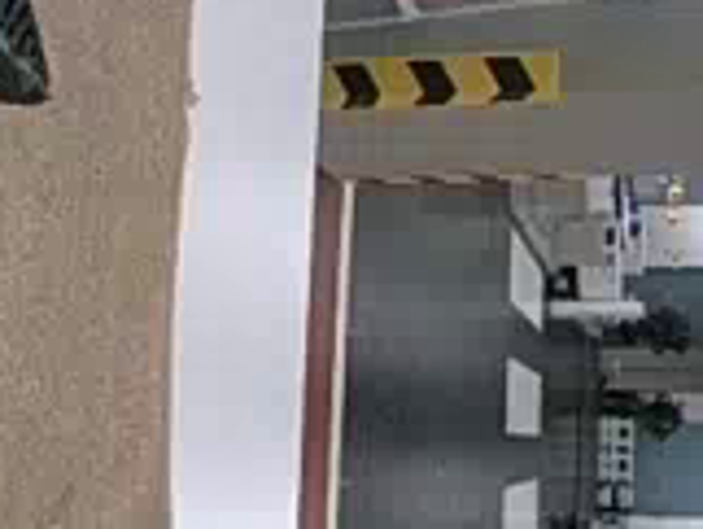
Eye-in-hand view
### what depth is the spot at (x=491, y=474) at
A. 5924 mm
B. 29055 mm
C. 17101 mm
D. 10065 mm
A.

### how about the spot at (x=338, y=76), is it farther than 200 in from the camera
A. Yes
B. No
B.

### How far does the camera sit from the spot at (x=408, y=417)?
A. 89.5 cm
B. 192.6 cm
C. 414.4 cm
C.

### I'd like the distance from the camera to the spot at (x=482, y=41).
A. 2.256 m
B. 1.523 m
A.

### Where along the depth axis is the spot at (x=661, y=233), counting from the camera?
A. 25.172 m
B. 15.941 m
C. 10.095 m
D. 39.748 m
C.

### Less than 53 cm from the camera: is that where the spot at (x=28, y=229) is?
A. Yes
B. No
A.

